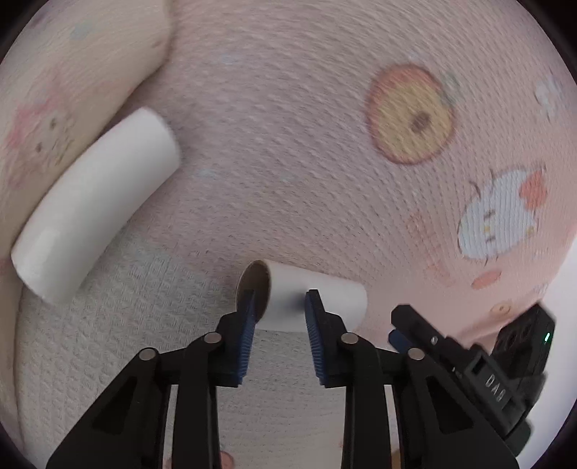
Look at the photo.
I'm trying to figure out if point 263,396 or point 179,143 is closer to the camera. Which? Tell me briefly.
Answer: Should be point 179,143.
From where this photo was taken, how far away is point 111,150 in centimetres? Answer in a sentence.
Answer: The camera is 6.2 cm from point 111,150.
Camera-to-point 404,363 range in centimetres? Answer in a sentence.
Answer: I'd say 6.2 cm.
Give me the range from the camera to point 180,133. [centimetres] Tell me briefly.
Answer: Depth: 10.0 cm.
Estimate how far from the lens point 197,213 is. [centimetres] Tell me briefly.
Answer: 11.7 cm.
